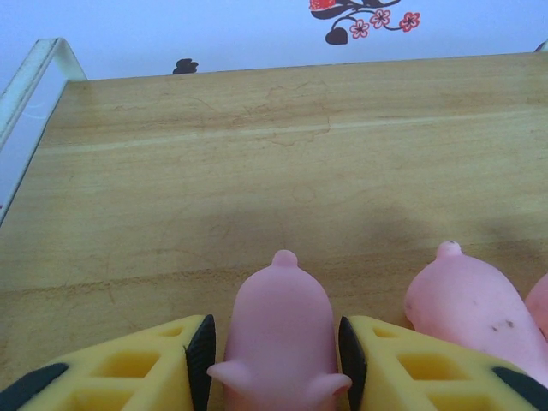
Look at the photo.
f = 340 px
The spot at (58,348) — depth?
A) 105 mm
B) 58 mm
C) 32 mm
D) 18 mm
A
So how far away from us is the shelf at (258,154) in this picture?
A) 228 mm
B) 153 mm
B
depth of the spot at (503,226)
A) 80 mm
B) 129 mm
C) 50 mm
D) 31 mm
B
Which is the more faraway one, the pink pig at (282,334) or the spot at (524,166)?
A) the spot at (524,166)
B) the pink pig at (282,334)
A
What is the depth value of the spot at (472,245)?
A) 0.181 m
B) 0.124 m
B
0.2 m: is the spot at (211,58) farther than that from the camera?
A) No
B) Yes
B
